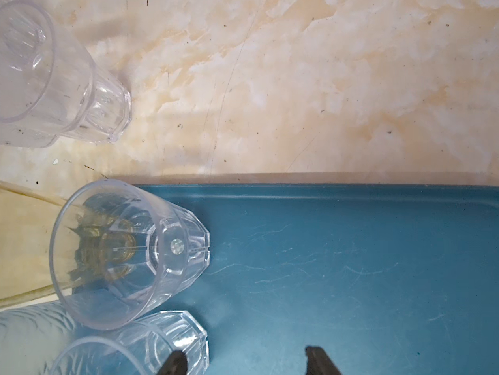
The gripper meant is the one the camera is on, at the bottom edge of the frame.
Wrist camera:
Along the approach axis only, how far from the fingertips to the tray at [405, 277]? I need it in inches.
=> 3.9
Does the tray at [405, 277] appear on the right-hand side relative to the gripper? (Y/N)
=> Y.
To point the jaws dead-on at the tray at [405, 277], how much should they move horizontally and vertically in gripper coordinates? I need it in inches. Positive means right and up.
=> (4.7, -1.4)
